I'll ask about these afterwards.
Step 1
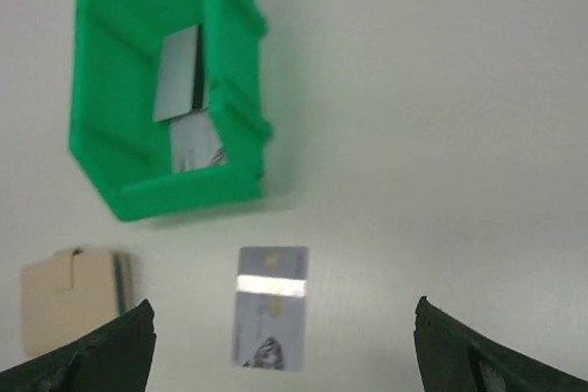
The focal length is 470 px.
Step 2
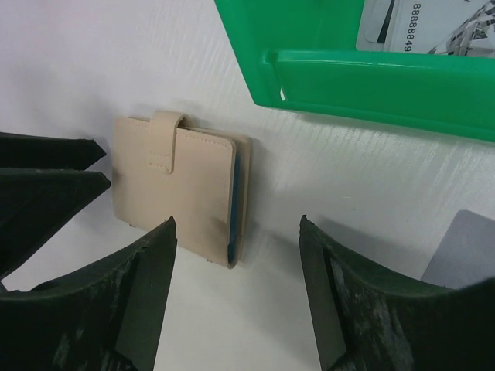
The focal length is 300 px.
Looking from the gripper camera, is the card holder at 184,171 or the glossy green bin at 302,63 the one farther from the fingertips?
The glossy green bin

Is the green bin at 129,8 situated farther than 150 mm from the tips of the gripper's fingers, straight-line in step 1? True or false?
True

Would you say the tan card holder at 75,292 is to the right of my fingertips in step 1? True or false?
False

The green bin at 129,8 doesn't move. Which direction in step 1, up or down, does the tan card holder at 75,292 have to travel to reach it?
Up

